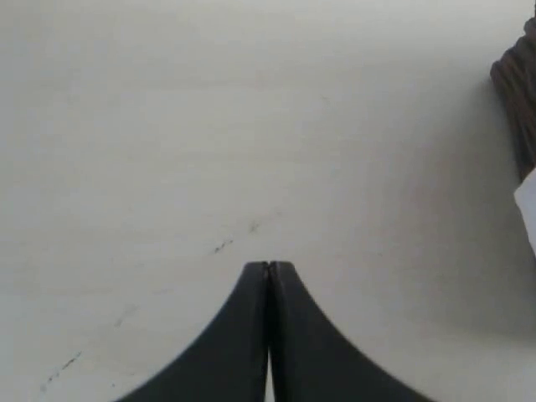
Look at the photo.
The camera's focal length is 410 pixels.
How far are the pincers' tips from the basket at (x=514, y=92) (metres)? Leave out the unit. 0.270
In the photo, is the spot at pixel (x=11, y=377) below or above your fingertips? below
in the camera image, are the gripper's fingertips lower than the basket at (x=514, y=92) yes
